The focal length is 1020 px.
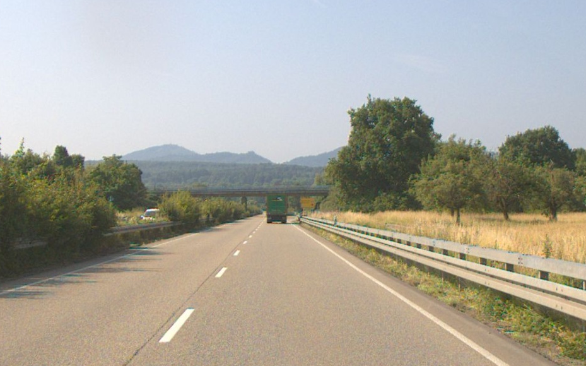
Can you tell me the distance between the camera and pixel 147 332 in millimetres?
12760

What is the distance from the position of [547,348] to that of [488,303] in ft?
12.8

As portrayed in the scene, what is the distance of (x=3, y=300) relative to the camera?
1699 cm

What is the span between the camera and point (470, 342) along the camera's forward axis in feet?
39.5

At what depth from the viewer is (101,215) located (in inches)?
1432

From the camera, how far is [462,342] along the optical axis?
12.0m

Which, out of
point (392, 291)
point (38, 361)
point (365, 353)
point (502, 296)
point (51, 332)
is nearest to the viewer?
point (38, 361)

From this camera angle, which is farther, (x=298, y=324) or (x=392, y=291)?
(x=392, y=291)

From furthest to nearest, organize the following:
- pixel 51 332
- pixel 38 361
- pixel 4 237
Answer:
pixel 4 237
pixel 51 332
pixel 38 361

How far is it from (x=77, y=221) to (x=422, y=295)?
49.7 feet

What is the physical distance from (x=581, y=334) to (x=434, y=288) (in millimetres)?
8734

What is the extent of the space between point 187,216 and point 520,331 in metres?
62.5

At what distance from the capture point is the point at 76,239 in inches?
1310

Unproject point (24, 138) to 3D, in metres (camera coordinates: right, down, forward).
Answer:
(-7.32, -1.14, 27.82)

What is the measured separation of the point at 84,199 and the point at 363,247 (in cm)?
1174

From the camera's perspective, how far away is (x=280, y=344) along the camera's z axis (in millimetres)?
11834

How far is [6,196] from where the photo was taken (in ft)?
84.7

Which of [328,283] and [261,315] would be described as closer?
[261,315]

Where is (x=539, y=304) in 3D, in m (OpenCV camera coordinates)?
(3.49, 1.64, 14.35)

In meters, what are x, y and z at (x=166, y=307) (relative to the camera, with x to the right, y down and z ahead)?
(-1.99, 1.86, 15.93)

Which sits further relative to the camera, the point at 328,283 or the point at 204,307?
the point at 328,283

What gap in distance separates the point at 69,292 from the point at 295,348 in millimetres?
8382

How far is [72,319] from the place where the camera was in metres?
14.1
